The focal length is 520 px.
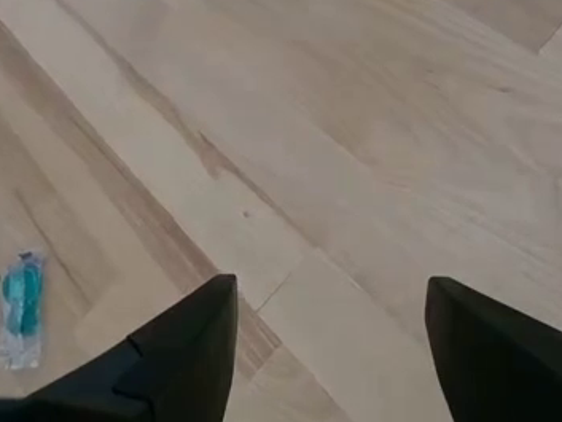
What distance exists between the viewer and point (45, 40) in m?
0.38

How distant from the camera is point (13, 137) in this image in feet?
1.22

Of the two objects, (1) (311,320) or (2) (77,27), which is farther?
(2) (77,27)

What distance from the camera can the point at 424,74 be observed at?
0.867 feet

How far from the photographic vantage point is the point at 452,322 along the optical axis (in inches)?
3.59

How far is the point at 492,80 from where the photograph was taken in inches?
9.84

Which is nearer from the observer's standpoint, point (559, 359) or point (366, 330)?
point (559, 359)

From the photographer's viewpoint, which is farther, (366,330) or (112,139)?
(112,139)

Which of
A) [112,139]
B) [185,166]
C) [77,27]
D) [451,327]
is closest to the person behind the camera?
[451,327]

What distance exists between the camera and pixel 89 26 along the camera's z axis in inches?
14.55

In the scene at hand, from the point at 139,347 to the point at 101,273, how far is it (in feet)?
0.84

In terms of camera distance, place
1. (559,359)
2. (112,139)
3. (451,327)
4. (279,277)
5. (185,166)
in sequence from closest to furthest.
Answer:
(559,359) → (451,327) → (279,277) → (185,166) → (112,139)

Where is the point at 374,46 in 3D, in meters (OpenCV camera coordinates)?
(0.051, -0.089, 0.279)

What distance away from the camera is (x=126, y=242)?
308 millimetres

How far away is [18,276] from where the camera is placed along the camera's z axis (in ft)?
1.09

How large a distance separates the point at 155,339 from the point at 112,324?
0.24 meters

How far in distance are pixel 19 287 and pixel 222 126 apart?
16.6 cm

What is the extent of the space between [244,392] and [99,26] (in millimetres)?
271

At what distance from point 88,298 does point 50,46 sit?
196mm

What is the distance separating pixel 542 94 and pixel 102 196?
0.25 meters

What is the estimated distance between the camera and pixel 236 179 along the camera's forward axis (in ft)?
0.96

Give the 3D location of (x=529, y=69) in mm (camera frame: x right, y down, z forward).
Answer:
(119, -68, 245)

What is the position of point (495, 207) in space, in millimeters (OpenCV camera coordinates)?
(98, -1, 235)
